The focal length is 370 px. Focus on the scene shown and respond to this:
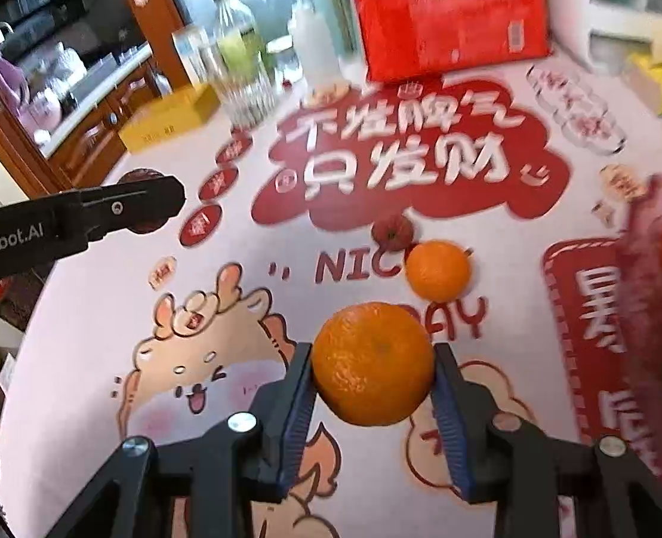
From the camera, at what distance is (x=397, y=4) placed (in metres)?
0.359

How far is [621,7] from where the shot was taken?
263 millimetres

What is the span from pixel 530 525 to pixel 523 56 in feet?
1.835

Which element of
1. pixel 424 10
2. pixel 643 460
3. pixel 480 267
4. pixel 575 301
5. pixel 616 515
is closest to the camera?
pixel 616 515

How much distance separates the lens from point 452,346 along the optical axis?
0.741 ft

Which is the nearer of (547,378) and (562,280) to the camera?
(547,378)

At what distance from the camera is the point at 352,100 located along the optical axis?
1.487 feet

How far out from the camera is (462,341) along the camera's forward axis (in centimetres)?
22.6

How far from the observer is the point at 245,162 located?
43.1cm

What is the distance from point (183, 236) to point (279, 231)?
12.3 cm

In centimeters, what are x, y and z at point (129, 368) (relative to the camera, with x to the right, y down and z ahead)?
(-18.9, 9.2, 29.4)

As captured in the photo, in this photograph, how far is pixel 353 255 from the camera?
29.5 cm

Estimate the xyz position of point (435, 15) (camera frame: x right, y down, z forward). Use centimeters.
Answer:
(12.4, -32.2, 36.7)

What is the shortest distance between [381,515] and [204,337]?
19.4 cm

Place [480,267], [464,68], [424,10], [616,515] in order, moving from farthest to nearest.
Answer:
[464,68], [424,10], [480,267], [616,515]

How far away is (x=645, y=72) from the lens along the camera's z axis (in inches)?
10.90

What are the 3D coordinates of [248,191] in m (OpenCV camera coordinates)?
(-0.093, -0.084, 0.391)

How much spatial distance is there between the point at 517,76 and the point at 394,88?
174 millimetres

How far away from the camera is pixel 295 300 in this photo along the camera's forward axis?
0.286 metres

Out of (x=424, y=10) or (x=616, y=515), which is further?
(x=424, y=10)

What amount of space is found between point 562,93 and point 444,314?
1.141 ft

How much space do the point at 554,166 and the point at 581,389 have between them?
0.702 ft

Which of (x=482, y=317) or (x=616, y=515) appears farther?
(x=482, y=317)
